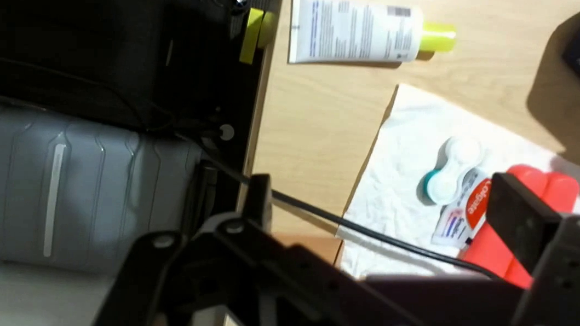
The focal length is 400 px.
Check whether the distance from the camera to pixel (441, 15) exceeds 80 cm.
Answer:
No.
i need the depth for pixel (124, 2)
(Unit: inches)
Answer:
Approximately 30.0 in.
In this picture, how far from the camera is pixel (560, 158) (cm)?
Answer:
Approximately 36.6 cm.
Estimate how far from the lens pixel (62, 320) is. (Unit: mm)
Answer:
Approximately 857 mm.
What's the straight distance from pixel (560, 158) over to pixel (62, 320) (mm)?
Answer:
Approximately 930 mm.
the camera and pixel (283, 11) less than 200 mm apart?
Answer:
No.
